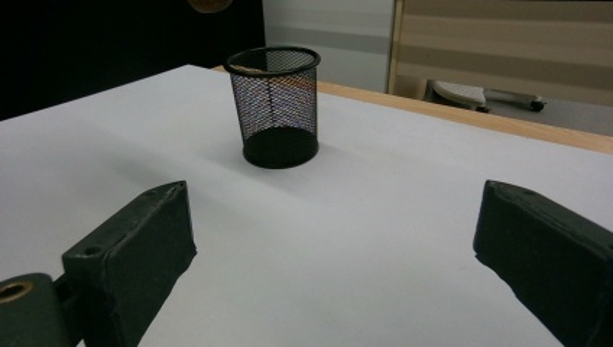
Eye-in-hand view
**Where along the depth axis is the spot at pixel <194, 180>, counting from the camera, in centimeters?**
around 30.5 cm

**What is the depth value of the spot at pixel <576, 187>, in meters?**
around 0.270 m

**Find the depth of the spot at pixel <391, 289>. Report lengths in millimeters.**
around 196 mm

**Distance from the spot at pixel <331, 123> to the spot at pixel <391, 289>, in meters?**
around 0.239 m

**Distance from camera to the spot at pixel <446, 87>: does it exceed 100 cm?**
yes

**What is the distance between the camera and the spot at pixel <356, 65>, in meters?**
around 1.544 m

